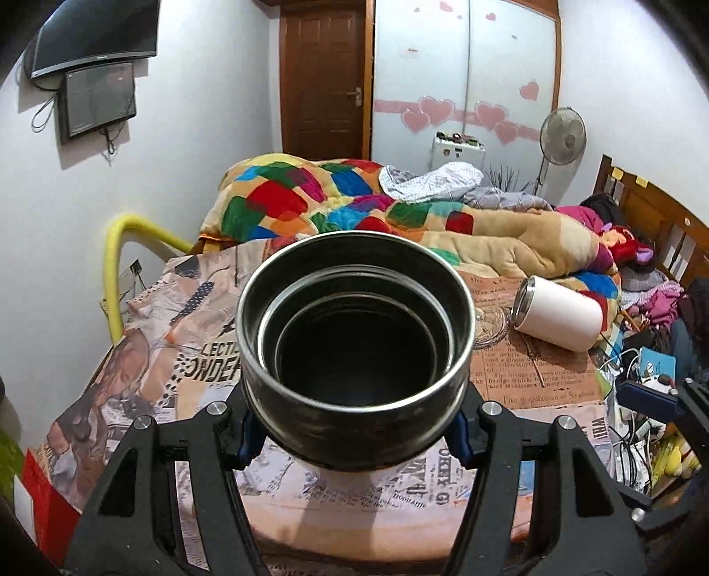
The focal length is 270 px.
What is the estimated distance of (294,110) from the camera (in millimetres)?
2286

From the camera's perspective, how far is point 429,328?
4.14 inches

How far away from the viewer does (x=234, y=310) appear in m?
0.540

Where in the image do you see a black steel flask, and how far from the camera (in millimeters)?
(355, 350), 124 millimeters

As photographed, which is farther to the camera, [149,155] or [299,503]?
[149,155]

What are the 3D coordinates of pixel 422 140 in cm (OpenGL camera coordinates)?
(51.5, 111.9, -184.2)

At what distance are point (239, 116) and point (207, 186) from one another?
731 mm

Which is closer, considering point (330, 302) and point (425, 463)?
point (330, 302)

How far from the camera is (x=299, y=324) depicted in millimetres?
111

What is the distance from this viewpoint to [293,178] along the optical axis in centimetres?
79.5

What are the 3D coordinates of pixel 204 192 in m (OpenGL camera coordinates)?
(-0.989, 0.609, -1.513)

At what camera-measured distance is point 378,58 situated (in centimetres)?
147.1

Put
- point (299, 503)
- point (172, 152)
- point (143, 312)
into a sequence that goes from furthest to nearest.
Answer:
point (172, 152) → point (143, 312) → point (299, 503)

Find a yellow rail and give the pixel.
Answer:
(112, 266)

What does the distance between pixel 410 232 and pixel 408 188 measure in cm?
31.1

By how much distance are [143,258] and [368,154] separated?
5.619ft

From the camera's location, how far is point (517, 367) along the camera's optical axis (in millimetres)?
307

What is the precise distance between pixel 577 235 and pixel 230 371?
2.822 feet

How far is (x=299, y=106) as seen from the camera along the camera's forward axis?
2258mm
